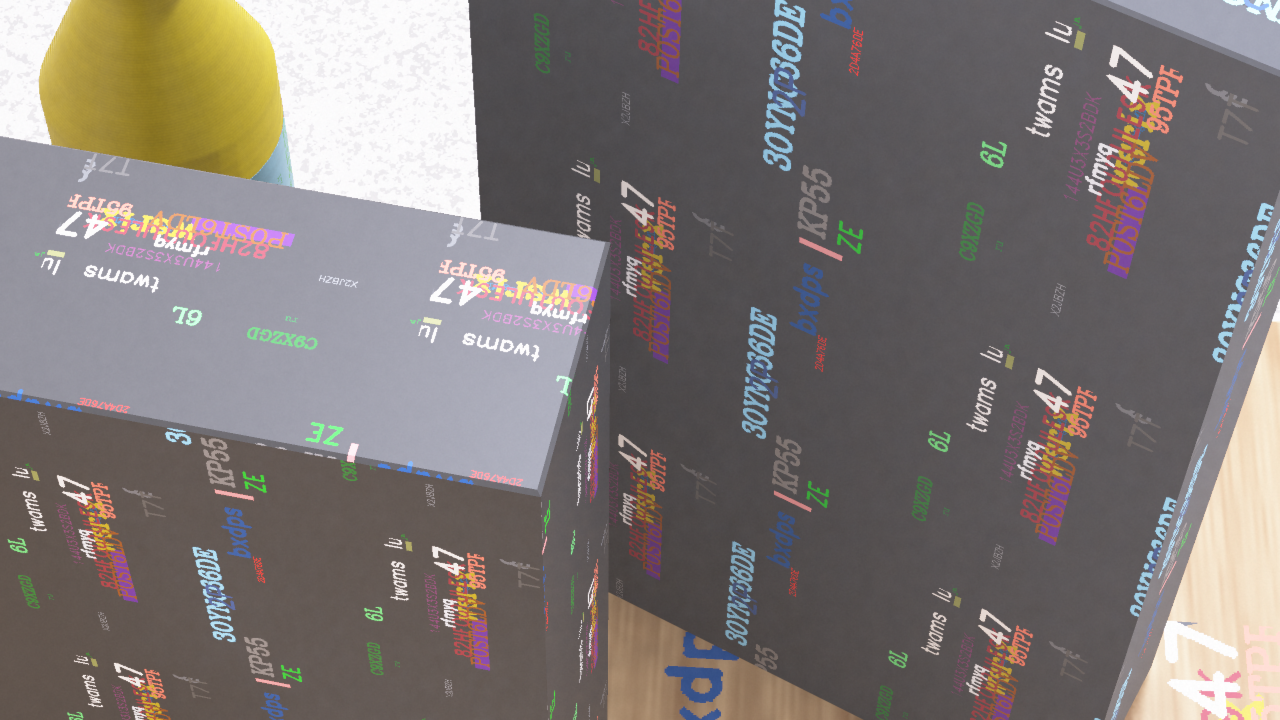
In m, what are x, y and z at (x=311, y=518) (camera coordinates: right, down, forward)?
(-0.057, 0.027, 0.462)

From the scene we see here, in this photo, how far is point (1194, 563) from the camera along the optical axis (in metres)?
0.776

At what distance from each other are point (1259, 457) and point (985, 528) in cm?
18.7

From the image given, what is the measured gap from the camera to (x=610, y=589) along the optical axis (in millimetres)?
765

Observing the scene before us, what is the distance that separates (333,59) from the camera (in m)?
1.808

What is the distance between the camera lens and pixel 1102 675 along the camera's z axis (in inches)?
26.11

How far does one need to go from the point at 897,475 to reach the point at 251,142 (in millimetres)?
191

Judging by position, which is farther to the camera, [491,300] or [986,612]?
[986,612]

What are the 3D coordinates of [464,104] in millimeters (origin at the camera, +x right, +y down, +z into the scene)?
(-117, -170, 1786)

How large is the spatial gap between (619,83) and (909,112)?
7.4 centimetres

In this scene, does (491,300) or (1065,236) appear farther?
(1065,236)

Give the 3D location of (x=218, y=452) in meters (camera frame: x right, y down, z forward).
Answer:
(-0.071, 0.016, 0.450)

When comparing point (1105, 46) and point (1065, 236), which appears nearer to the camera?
point (1105, 46)

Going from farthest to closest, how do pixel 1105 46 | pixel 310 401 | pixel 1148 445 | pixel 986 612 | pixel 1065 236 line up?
pixel 986 612, pixel 1148 445, pixel 1065 236, pixel 1105 46, pixel 310 401

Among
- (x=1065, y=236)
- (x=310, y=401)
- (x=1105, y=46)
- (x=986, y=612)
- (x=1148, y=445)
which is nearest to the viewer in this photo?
(x=310, y=401)

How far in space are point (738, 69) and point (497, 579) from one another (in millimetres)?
145

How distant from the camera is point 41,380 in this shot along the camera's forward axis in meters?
0.451

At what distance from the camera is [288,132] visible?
177.0cm

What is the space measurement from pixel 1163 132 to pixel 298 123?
51.65 inches

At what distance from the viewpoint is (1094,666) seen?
662 mm

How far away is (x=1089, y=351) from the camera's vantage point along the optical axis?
0.570 m

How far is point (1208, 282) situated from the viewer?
0.534m

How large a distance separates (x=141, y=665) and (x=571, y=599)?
3.40 inches
